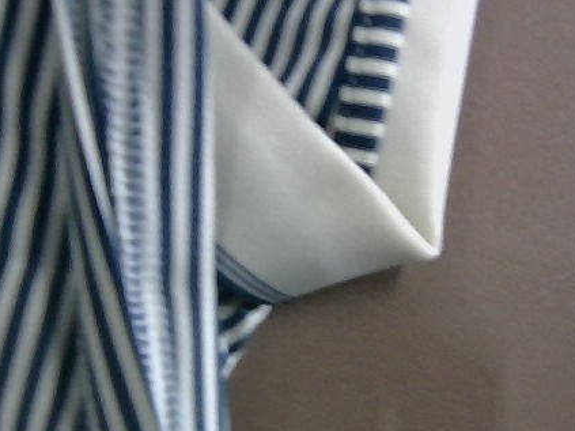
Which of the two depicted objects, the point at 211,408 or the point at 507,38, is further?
the point at 507,38

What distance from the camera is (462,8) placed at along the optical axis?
14.8cm

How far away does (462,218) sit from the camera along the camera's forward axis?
0.160 meters

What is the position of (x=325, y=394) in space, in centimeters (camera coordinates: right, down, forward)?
(0.9, 4.4, 15.3)

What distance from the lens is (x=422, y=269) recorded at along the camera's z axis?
6.21 inches

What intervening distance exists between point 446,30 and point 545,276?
0.070m

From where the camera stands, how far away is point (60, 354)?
0.137m

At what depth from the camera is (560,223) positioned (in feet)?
0.540

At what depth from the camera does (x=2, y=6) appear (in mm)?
135

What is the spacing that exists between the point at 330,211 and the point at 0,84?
7.4cm

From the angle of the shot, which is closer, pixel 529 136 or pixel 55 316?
pixel 55 316

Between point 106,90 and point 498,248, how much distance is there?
10.2 centimetres

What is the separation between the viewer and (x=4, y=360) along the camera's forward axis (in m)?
0.134

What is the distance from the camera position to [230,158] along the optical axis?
138mm

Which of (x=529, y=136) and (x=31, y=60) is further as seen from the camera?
(x=529, y=136)

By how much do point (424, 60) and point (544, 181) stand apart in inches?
1.94

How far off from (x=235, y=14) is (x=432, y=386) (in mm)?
103

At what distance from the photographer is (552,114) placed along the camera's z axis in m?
0.165

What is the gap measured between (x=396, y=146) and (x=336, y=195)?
19 mm

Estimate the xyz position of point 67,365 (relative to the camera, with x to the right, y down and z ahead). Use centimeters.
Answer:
(-4.7, 3.2, 13.7)

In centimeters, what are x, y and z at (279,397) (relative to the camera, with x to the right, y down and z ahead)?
(-0.2, 4.4, 15.1)
